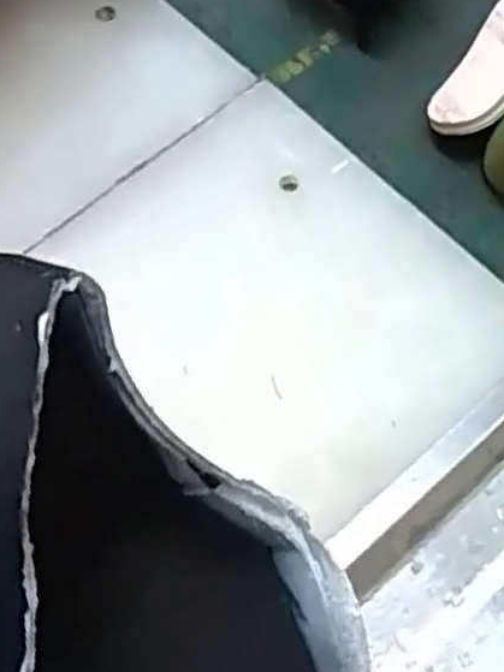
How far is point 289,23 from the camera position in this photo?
0.562 m

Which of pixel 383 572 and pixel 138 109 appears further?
pixel 138 109

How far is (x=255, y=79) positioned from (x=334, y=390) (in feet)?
0.593

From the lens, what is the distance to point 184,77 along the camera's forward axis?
0.479 meters

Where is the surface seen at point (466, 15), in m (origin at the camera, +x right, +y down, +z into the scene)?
(0.135, -0.202, 0.539)

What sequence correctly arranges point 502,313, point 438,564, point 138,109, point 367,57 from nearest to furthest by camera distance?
point 438,564 < point 502,313 < point 138,109 < point 367,57

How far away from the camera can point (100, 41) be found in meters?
0.496

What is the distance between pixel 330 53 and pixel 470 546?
311mm

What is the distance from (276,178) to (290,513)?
0.274 metres

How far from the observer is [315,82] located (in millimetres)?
532

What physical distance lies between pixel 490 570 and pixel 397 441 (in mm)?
65

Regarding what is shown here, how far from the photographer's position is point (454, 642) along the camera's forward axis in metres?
0.365

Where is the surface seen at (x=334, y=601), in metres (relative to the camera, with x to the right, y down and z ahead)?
(0.019, 0.060, 0.212)

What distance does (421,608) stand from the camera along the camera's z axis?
1.218 feet

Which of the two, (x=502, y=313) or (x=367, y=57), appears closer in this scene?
(x=502, y=313)

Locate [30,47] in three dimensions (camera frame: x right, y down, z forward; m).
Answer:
(-0.123, -0.160, 0.494)

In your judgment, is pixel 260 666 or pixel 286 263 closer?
pixel 260 666

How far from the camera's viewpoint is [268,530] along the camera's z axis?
0.206m

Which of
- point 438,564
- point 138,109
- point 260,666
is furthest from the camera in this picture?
point 138,109

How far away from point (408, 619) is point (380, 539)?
0.033 meters

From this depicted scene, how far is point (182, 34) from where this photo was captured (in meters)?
0.494

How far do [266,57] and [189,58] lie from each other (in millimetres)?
77

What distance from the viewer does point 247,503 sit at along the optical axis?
199mm
